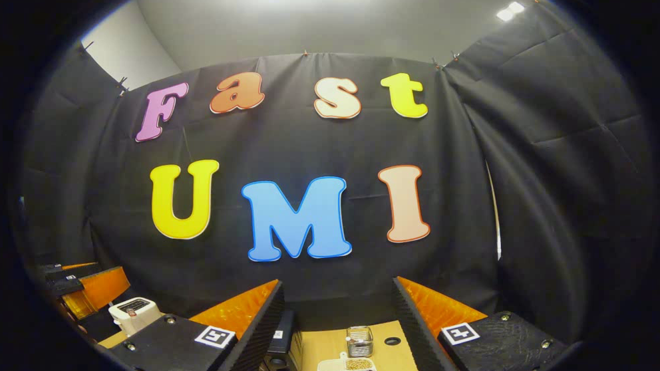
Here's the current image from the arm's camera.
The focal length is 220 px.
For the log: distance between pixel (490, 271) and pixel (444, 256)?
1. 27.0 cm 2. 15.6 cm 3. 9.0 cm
1.
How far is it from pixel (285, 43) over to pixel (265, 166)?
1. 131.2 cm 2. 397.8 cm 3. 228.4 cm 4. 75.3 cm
1.
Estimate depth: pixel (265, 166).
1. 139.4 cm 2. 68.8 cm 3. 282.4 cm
2.
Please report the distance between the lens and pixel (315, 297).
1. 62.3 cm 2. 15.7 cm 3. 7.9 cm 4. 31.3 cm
1.
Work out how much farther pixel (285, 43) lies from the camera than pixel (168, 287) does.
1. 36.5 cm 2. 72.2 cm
2.
